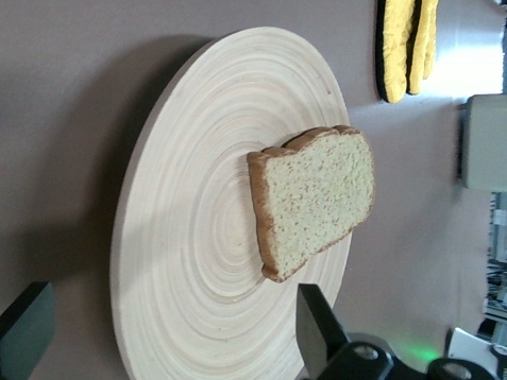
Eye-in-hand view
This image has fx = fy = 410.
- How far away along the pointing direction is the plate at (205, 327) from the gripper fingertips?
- ~0.136 meters
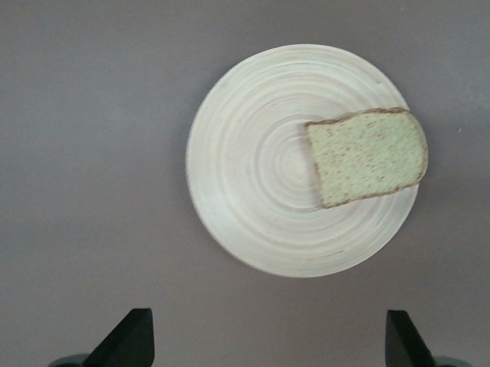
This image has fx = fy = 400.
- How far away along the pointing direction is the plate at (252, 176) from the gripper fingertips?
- ~0.377 meters
